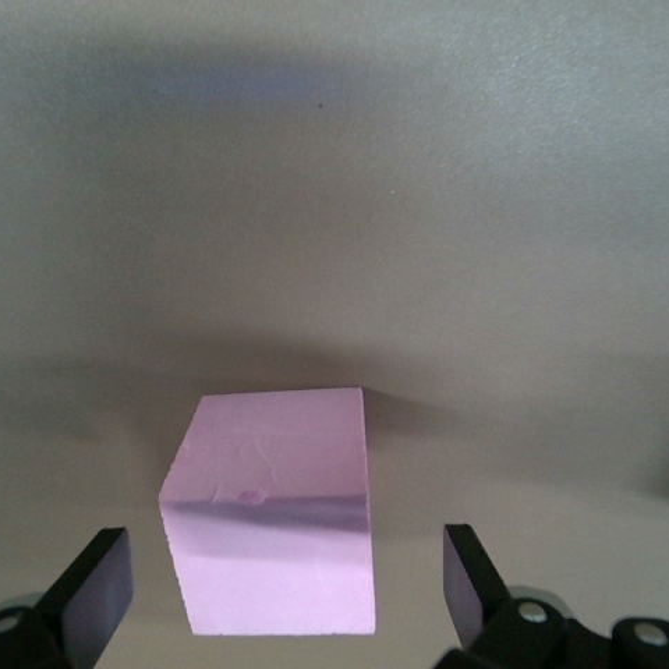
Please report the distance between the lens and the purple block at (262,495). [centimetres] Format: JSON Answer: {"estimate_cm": 14.9}
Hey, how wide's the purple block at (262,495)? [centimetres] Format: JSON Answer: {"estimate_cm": 5.7}
